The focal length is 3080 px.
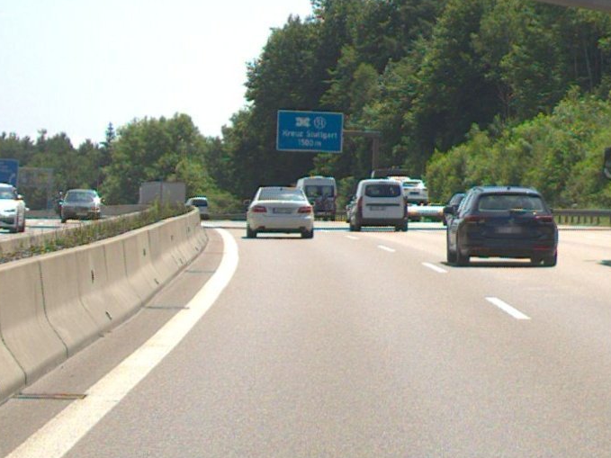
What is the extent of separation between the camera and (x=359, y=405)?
20260mm

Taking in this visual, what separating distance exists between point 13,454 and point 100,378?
242 inches

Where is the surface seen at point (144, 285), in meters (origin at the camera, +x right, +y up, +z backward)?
(-1.75, -0.61, -33.52)

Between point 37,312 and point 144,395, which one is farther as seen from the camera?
point 37,312

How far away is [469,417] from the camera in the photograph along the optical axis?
1938 cm

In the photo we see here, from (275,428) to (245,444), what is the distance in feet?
3.48

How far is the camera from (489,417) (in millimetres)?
19387

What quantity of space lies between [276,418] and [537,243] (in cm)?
3431

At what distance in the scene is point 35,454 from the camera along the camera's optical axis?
54.4 ft

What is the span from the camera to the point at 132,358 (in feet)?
83.1

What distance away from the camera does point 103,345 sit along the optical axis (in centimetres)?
2652

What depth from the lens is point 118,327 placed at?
2824cm

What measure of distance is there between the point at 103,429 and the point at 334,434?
4.49ft

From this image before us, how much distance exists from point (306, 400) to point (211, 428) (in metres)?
2.45

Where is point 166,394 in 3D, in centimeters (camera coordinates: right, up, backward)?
(-94, -111, -2088)

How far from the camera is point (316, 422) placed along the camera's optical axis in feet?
62.4

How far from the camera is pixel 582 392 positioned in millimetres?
21774

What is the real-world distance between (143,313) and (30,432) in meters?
12.7

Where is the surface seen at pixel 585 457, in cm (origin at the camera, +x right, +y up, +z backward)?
(151, -123, -1665)
